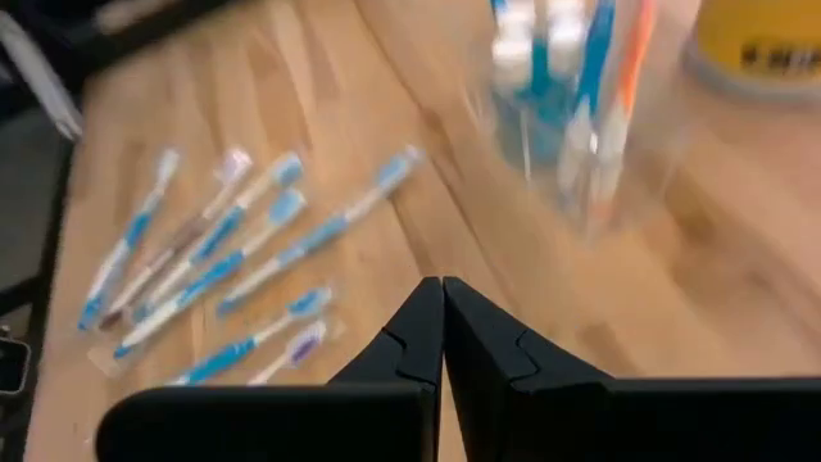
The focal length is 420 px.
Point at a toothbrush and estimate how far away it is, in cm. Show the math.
Pixel: (116, 262)
Endpoints: (79, 329), (176, 151)
Size in pixels = sqrt((176 - 79)**2 + (329 - 151)**2) = 203 px
Real size ~ 18.4 cm
Distance = focal length * real size / size in pixels = 420 * 18.4 / 203 = 38.1 cm
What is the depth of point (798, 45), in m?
0.240
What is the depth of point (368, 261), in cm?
29.9
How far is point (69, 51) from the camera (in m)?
0.534
